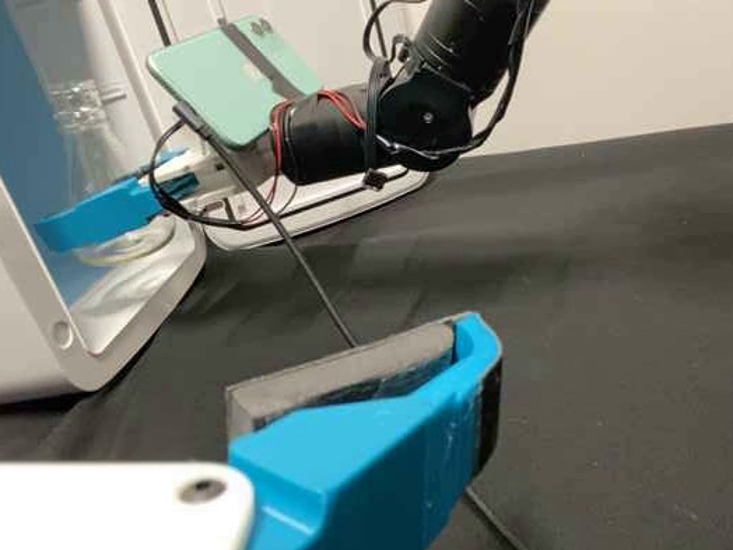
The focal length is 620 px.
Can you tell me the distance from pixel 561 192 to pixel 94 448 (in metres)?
0.464

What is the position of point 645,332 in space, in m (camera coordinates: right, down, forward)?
(0.169, 0.035, 0.375)

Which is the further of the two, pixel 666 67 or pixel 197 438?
pixel 666 67

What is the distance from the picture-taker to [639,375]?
0.341 m

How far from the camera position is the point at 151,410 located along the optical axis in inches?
17.04

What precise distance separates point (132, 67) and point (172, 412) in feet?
1.137

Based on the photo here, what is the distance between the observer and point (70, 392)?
1.489ft

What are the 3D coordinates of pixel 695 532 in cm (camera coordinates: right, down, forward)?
(13.2, 10.3, 24.9)

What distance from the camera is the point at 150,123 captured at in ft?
2.012

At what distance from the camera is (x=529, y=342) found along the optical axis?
1.302 feet

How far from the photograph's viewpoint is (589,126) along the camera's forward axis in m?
0.739

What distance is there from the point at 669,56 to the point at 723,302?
1.347ft

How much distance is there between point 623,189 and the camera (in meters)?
0.586

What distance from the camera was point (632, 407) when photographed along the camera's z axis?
320 millimetres

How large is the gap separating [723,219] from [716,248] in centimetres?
5.2

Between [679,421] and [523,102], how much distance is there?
53.2 cm

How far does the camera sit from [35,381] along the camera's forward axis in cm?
44.2

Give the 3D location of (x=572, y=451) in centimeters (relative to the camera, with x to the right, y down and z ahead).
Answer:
(10.1, 8.6, 30.3)

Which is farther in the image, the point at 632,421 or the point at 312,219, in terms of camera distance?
the point at 312,219

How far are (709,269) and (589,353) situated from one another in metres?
0.125

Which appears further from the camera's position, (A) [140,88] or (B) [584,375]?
(A) [140,88]

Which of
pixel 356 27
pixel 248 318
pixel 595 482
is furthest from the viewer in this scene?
pixel 356 27

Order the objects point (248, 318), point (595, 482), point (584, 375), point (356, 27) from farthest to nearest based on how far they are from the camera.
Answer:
point (356, 27) → point (248, 318) → point (584, 375) → point (595, 482)
